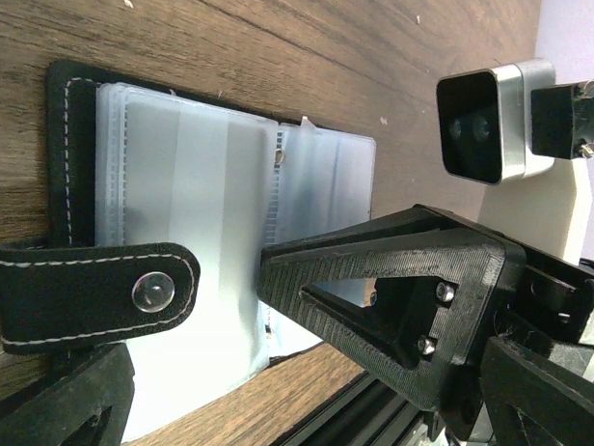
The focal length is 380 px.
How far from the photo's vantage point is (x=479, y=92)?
0.133m

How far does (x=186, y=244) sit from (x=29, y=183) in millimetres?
39

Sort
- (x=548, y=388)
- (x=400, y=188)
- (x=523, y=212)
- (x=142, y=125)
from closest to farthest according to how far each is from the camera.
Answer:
(x=548, y=388) → (x=142, y=125) → (x=523, y=212) → (x=400, y=188)

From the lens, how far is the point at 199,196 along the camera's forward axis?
106 mm

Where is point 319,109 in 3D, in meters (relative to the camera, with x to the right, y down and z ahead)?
(0.010, -0.052, 0.172)

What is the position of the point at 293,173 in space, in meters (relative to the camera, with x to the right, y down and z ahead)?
(-0.001, -0.019, 0.147)

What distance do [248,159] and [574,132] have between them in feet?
0.338

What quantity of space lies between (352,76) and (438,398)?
149 millimetres

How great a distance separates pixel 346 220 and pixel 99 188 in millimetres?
109

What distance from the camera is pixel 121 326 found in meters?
0.080

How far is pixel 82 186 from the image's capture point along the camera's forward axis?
96 millimetres

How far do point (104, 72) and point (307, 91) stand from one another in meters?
0.087

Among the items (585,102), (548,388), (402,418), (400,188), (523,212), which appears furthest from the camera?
(402,418)

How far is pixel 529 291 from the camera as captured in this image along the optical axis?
125mm

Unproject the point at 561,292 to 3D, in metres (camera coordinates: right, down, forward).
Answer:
(0.082, 0.021, 0.114)

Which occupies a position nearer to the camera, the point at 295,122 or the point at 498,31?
the point at 295,122

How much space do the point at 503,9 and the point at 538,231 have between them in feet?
1.206

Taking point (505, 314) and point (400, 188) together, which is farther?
point (400, 188)

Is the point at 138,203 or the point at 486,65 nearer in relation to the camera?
the point at 138,203

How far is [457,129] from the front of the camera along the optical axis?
5.94 inches

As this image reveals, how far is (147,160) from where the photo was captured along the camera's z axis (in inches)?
3.67

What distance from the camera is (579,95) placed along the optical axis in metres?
0.113

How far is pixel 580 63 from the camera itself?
1.842ft
